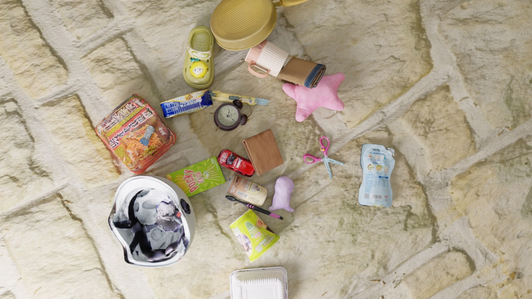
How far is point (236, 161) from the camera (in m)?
1.103
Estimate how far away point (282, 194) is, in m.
1.125
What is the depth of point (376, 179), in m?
1.149
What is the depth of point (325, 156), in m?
1.161
